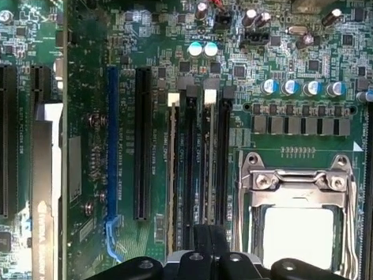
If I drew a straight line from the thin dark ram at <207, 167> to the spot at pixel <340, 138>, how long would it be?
About 0.085 metres.

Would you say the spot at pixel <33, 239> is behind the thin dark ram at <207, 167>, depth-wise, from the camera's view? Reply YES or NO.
NO

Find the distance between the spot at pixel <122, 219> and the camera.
The camera is 0.192 metres from the spot at pixel <122, 219>.

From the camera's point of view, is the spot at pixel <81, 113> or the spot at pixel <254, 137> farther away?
The spot at pixel <254, 137> is further away.

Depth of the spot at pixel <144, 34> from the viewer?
Estimated at 0.187 metres.

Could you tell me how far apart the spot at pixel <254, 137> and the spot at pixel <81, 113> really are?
Somewhere around 0.105 metres.

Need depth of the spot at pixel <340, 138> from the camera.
Close to 0.193 metres.

